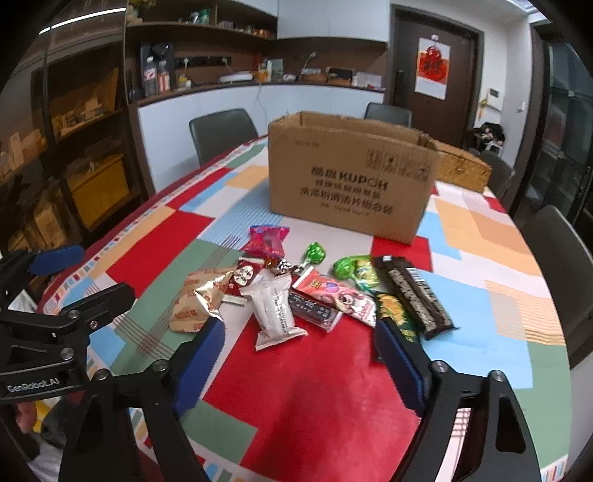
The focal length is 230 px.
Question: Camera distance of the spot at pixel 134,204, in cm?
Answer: 102 cm

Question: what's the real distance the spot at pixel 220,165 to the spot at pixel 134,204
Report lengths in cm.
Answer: 86 cm

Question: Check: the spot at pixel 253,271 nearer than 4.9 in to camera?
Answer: no

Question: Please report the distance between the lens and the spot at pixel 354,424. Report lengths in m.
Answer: 0.15 m

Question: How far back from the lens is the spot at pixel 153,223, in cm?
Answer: 35 cm

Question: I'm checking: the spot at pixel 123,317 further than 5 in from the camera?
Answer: yes

